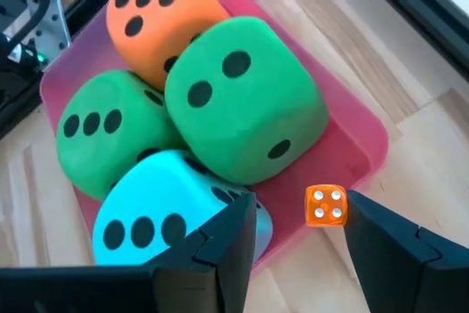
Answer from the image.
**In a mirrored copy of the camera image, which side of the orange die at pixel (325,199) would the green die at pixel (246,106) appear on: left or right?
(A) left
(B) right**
B

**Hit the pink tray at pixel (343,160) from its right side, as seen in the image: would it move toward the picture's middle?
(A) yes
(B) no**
A

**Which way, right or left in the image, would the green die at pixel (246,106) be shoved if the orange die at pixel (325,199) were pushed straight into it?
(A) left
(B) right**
A

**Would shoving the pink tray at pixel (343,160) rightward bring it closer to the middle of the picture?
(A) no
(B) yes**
A

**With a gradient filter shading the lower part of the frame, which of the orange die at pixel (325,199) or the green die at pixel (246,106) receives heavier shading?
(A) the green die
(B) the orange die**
B

